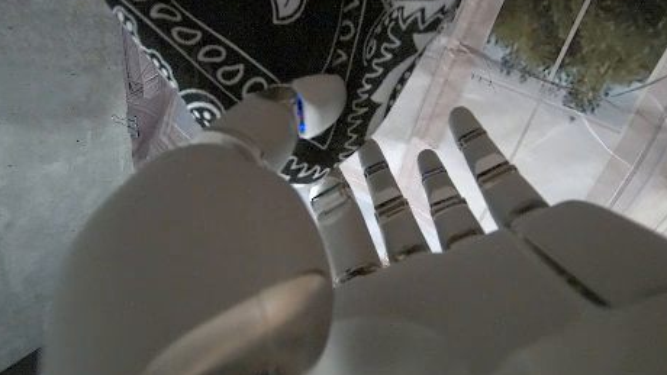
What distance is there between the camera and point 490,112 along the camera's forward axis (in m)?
0.330

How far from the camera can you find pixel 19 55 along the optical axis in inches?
29.29

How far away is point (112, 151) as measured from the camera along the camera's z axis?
3.287 feet

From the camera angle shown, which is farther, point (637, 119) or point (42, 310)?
point (42, 310)

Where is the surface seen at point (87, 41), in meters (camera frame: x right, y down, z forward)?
(-0.570, -0.319, 0.826)

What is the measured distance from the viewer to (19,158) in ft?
2.729

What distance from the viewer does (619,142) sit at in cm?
27.6

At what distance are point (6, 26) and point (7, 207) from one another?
1.268ft

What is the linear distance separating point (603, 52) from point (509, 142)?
11.0 cm

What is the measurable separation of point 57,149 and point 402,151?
90.8cm

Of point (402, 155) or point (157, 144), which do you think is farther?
point (157, 144)

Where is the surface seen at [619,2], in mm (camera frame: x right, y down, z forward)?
(260, -155, 259)

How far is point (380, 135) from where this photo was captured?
1.342ft

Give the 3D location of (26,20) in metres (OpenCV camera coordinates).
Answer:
(-0.613, -0.312, 0.725)

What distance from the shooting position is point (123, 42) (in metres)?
0.765

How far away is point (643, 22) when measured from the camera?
0.827 feet

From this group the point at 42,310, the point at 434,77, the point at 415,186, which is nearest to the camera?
the point at 434,77

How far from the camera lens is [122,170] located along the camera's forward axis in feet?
3.449

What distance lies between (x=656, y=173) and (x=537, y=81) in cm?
13.2

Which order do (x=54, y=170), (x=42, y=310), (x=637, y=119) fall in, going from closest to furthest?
(x=637, y=119), (x=54, y=170), (x=42, y=310)

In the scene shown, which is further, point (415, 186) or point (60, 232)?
point (60, 232)

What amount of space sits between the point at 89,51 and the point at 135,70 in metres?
0.169

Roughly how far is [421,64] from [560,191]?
7.82 inches
